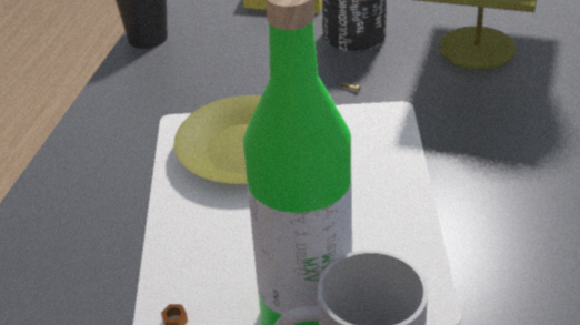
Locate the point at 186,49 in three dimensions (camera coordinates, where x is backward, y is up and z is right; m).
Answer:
(-1.094, 0.134, -0.123)

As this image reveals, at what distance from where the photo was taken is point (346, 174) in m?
0.65

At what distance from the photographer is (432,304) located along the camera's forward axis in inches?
30.53

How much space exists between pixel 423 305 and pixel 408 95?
0.39 meters

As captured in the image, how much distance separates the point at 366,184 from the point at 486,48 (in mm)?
262

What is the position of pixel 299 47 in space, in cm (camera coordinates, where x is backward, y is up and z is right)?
(-58.8, 7.3, 0.6)

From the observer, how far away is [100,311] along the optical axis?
786 millimetres

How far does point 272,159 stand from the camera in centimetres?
62.5

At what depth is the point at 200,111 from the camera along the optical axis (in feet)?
3.17

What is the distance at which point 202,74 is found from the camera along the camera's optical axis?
1.05 meters

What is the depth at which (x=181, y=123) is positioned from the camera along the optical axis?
951 millimetres

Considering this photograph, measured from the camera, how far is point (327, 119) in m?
0.62

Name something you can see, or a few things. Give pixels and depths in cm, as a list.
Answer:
- nut [175,322]: 75.9 cm
